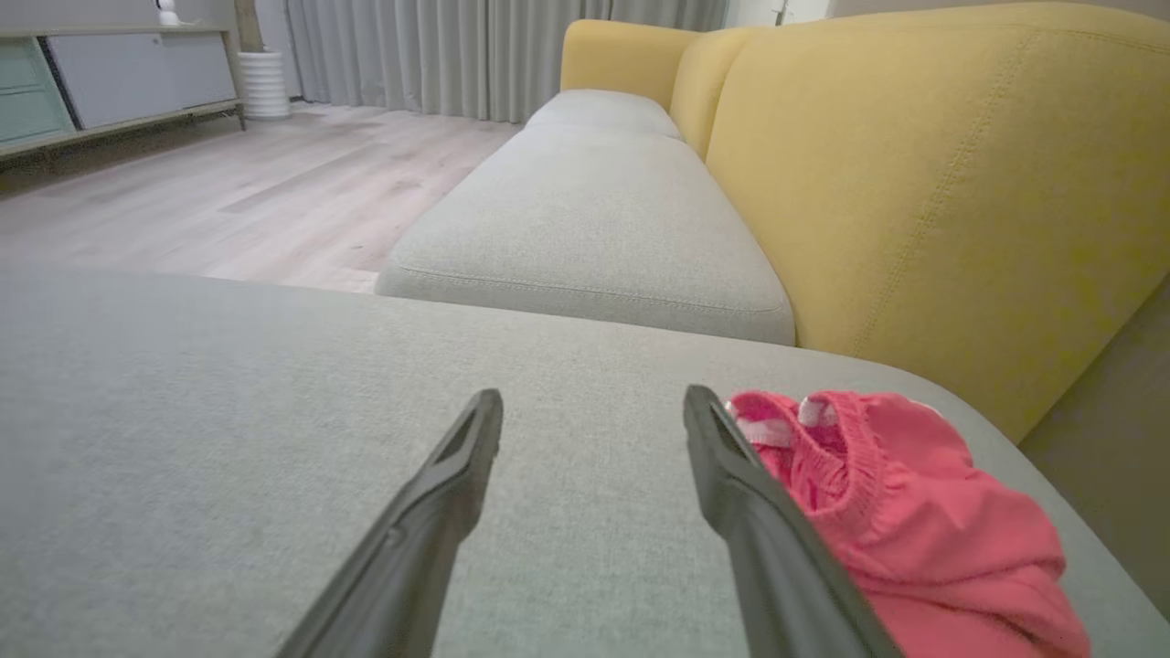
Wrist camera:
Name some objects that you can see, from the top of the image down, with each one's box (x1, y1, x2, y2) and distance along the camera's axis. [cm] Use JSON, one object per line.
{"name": "gray curtain", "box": [288, 0, 726, 122], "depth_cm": 315.0}
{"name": "yellow and gray sofa", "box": [0, 5, 1170, 658], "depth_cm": 41.9}
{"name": "white ribbed planter", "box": [239, 51, 291, 120], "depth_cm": 262.4}

